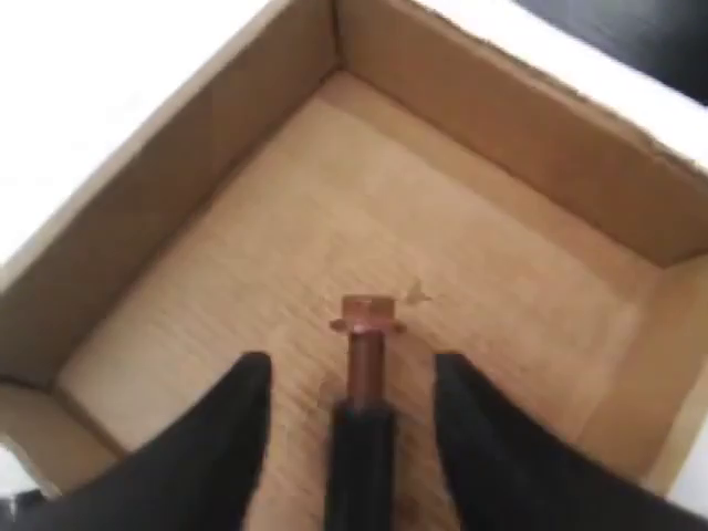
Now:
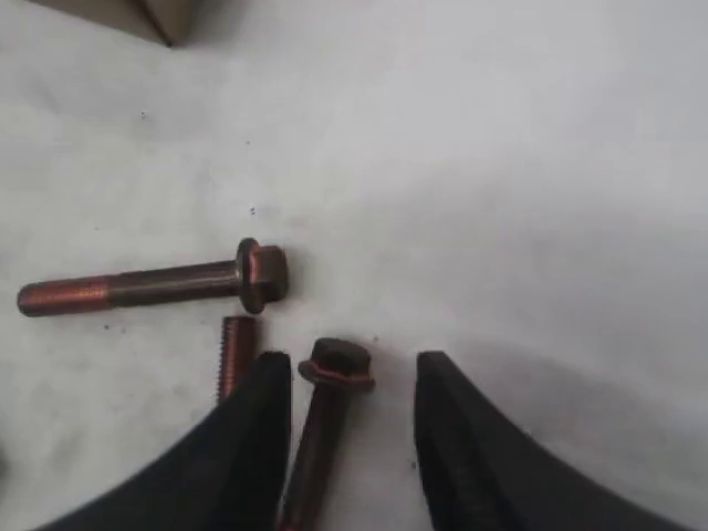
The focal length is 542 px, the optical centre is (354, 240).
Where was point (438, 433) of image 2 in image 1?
on the gripper
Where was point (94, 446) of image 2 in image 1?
out of view
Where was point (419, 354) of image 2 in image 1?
on the gripper
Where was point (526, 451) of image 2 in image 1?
on the gripper
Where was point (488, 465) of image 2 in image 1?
on the gripper
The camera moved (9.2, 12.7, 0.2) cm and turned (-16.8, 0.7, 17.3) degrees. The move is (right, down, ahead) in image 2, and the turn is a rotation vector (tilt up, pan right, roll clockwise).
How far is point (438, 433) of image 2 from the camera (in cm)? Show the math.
Same point in image 1: it moves with the camera, so can't triangulate
Depth by eye ≈ 9.8 cm
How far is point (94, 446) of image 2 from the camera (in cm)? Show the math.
Same point in image 1: out of view, so can't triangulate
Depth by eye ≈ 15.1 cm
